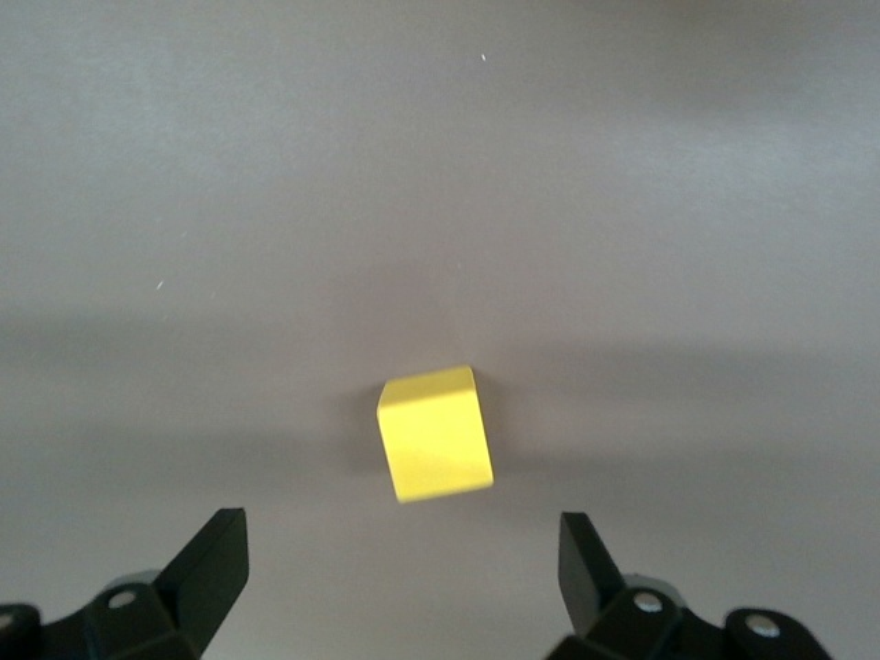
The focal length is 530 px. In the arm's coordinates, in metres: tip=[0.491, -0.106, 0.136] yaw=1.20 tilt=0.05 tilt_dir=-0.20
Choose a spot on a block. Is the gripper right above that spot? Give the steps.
Block: at (436, 433)
Spot straight below the gripper: (417, 422)
Gap right in the image ≈ 0.009 m
Gap up in the image ≈ -0.006 m
Image right, in the arm's axes = (cos(yaw), sin(yaw)) = (cos(1.20), sin(1.20)) = (0.362, 0.932)
Image up, in the arm's axes = (-sin(yaw), cos(yaw)) = (-0.932, 0.362)
Move = gap right · image right + gap up · image up = 0.009 · (0.362, 0.932) + (-0.006) · (-0.932, 0.362) = (0.009, 0.006) m
Target = tip + move = (0.491, -0.106) + (0.009, 0.006) = (0.500, -0.100) m
Distance to move = √(0.009² + 0.006²) = 0.011 m
Lined up (within 0.02 m)? 0.011 < 0.02, so yes
